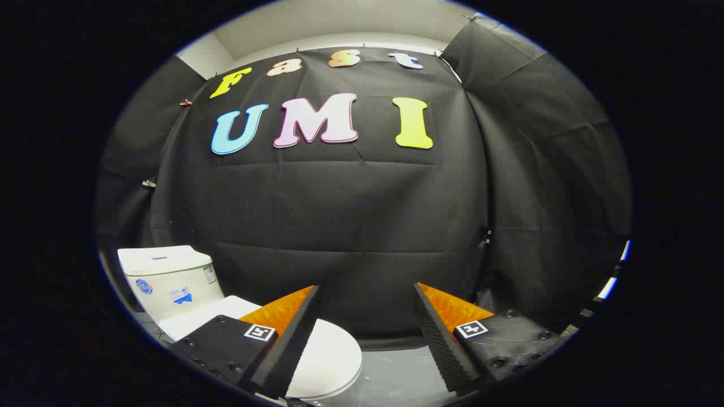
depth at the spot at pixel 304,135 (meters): 0.699
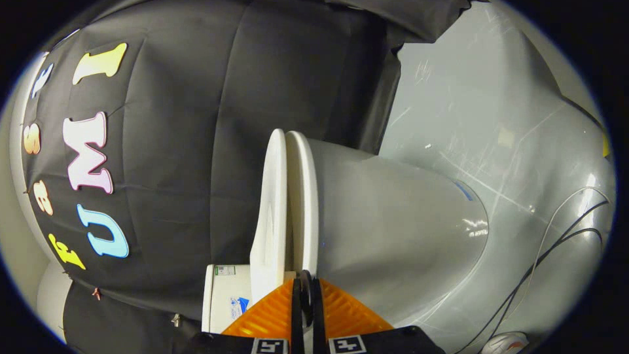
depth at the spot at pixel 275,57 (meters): 0.601
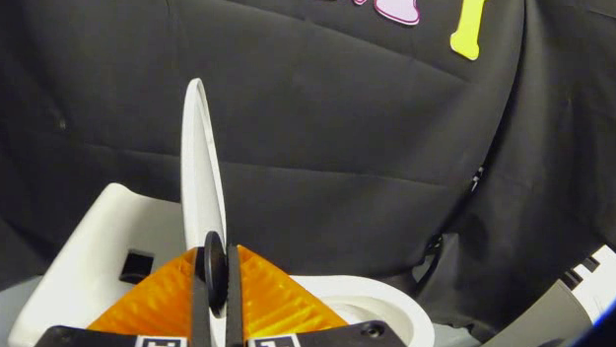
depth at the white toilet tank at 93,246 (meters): 0.309
